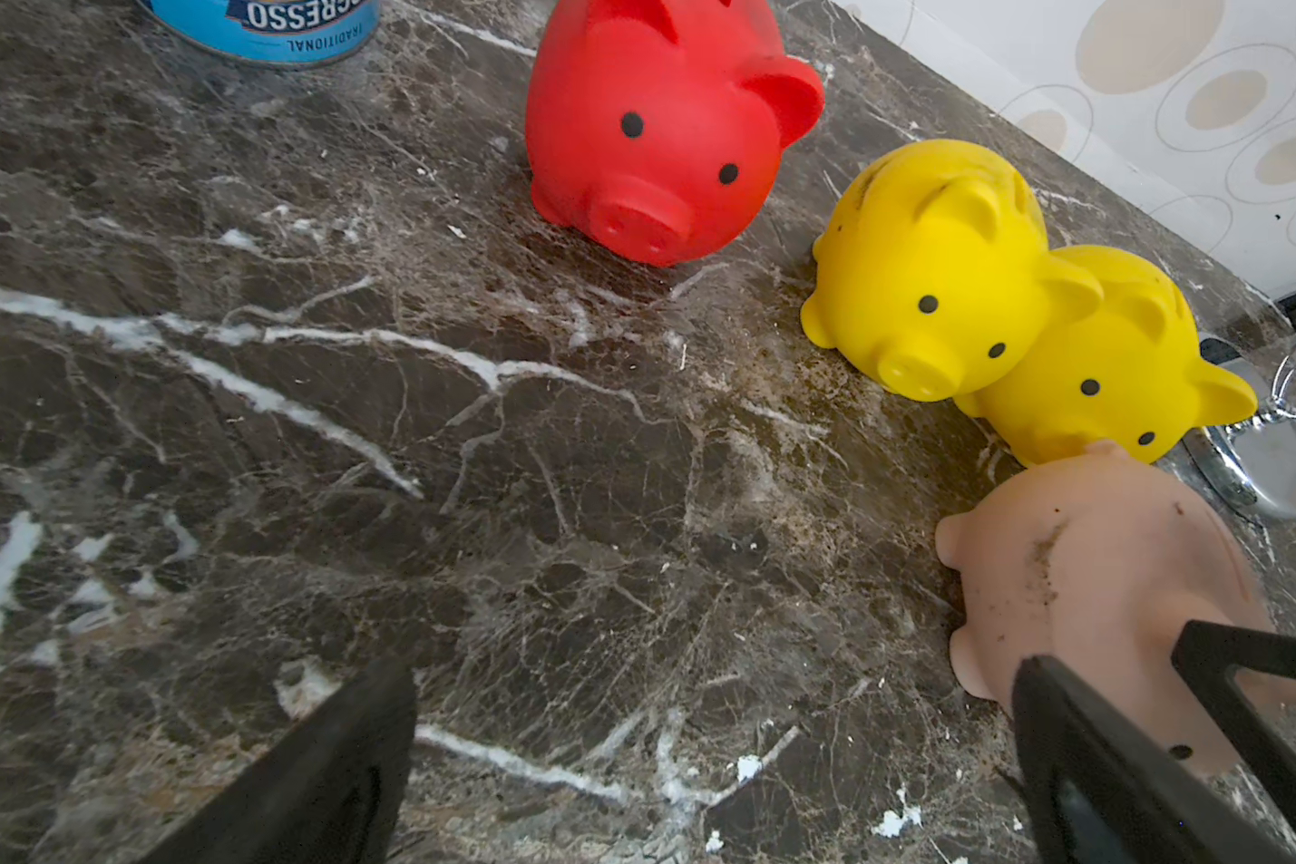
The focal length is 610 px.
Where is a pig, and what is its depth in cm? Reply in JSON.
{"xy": [943, 286], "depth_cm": 24.2}
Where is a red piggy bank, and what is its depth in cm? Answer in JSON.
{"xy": [671, 101], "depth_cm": 19.6}
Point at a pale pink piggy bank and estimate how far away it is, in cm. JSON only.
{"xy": [1094, 554], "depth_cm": 22.7}
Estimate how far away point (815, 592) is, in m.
0.252
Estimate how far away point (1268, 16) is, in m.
0.496
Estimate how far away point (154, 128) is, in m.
0.205
